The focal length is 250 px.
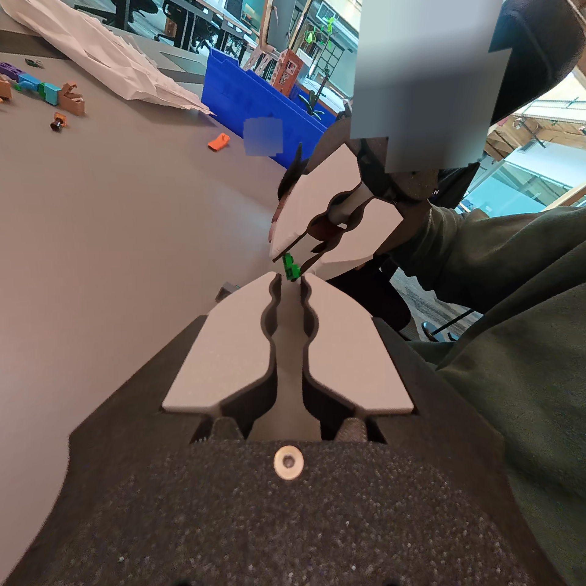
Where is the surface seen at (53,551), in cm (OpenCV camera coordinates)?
(-4.0, 4.3, 4.1)

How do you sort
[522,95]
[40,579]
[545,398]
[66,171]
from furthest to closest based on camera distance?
[66,171]
[545,398]
[522,95]
[40,579]

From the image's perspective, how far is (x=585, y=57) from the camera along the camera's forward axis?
330.4 centimetres

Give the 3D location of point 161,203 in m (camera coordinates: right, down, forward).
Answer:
(-0.136, -0.093, 0.255)

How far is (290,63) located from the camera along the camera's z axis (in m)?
0.785

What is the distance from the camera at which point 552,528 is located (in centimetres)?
15.2

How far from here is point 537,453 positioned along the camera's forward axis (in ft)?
0.564

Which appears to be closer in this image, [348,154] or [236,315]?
[236,315]

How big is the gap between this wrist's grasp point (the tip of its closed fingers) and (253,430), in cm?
10.3

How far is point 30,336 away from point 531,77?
0.282 m

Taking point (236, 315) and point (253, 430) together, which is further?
point (253, 430)

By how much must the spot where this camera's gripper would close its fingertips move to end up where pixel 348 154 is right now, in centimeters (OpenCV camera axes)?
(3.8, -8.4, 2.1)

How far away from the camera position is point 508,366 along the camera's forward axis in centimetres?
21.9

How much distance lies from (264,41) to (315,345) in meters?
1.045

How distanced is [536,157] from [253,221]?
705.0 cm

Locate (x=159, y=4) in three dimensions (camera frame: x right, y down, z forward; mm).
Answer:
(-1796, -3885, 3307)

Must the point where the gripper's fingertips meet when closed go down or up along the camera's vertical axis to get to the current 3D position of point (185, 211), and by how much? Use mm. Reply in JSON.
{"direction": "up", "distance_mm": 79}

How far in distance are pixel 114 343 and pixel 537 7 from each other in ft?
0.866

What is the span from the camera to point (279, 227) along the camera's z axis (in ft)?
0.484

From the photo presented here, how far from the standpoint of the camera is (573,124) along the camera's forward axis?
4.295 metres

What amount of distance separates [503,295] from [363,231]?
0.897 ft

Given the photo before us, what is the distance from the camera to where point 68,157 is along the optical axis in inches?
8.94

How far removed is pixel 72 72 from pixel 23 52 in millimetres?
44

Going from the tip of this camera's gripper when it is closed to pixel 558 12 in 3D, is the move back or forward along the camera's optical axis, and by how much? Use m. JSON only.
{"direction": "back", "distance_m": 0.040}

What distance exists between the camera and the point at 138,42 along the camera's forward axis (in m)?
0.616

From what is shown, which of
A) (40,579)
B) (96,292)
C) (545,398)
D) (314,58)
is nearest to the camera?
(40,579)
